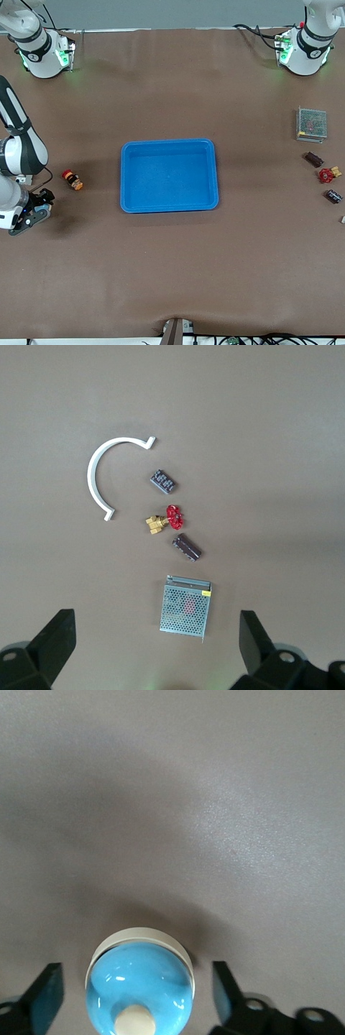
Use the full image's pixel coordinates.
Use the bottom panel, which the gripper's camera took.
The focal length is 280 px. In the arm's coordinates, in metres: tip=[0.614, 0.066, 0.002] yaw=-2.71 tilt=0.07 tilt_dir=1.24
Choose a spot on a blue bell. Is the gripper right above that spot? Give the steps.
Blue bell: at (139, 985)
Going straight down, the gripper lands at: (137, 969)
Gap right in the image ~ 0.004 m
Gap up in the image ~ 0.006 m (measured parallel to the ground, though from here the point appears below the landing spot)
Image right, in the arm's axes = (cos(yaw), sin(yaw)) = (cos(-2.71), sin(-2.71)) = (-0.908, -0.418)
Image up, in the arm's axes = (-sin(yaw), cos(yaw)) = (0.418, -0.908)
Move = gap right * image right + gap up * image up = 0.004 * (-0.908, -0.418) + 0.006 * (0.418, -0.908) = (-0.001, -0.007) m
Goal = tip + move = (0.614, 0.066) + (-0.001, -0.007) = (0.613, 0.059) m
Length of the move = sqrt((-0.001)**2 + (-0.007)**2) = 0.007 m
Lined up (within 0.02 m)? 0.007 < 0.02, so yes
